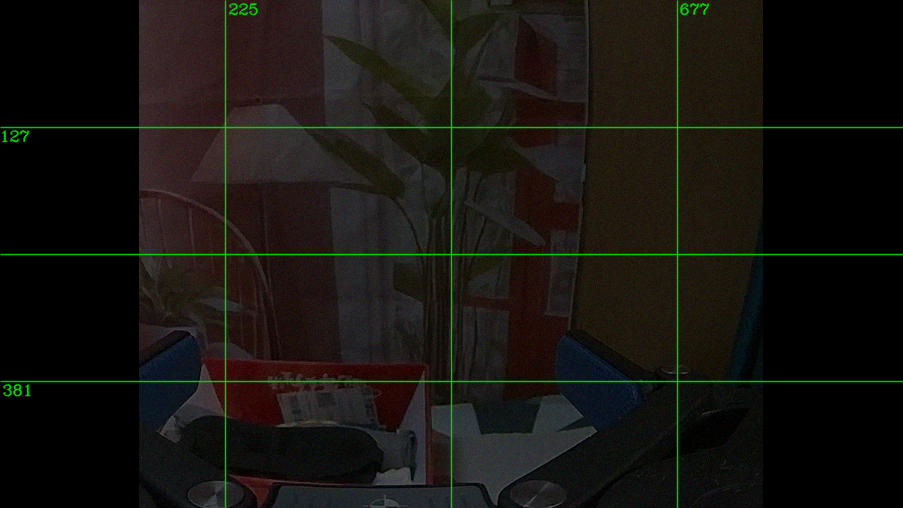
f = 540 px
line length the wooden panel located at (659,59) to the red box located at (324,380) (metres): 0.637
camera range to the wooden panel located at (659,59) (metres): 0.704
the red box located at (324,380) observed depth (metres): 0.689
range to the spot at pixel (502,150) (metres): 0.799
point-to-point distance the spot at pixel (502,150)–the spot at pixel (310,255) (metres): 0.339
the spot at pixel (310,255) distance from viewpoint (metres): 0.847
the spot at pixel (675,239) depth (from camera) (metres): 0.777
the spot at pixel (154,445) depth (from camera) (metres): 0.064
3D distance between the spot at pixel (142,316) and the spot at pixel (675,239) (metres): 0.904
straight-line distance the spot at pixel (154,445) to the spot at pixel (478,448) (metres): 0.702
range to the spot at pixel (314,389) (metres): 0.692
